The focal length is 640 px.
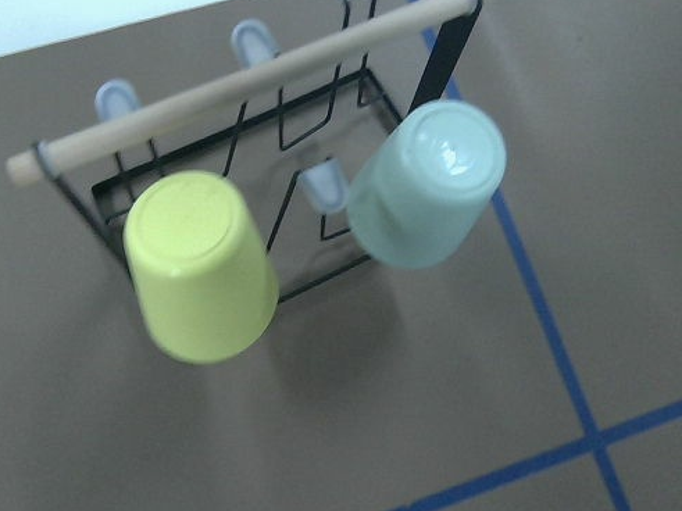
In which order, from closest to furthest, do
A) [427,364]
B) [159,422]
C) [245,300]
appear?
[245,300] → [159,422] → [427,364]

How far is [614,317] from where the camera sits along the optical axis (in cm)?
47.4

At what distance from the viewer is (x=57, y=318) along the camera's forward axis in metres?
0.434

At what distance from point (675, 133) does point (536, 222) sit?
0.140m

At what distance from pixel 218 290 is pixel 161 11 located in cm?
42.3

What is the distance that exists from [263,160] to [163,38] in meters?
0.133

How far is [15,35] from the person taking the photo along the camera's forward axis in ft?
1.956

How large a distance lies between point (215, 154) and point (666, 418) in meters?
0.367

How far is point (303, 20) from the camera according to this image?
1.682 feet

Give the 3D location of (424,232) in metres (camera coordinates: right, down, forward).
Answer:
(0.042, -0.012, 0.327)

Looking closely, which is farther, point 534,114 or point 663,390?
point 534,114

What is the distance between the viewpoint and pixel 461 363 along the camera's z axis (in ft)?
1.491

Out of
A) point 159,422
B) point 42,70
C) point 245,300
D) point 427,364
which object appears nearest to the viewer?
point 245,300

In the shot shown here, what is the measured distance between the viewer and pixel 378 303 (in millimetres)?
459

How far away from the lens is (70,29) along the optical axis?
60.3cm

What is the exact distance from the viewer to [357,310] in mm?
457

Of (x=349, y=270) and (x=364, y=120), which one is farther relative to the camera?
(x=364, y=120)

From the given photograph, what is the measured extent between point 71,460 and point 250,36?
0.951ft

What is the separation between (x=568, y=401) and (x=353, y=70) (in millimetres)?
291

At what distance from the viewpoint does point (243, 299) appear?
319mm

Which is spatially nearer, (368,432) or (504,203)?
(368,432)

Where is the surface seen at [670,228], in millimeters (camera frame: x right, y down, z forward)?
(246, -21, 496)

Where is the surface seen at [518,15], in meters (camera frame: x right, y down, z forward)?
(0.146, -0.197, 0.531)
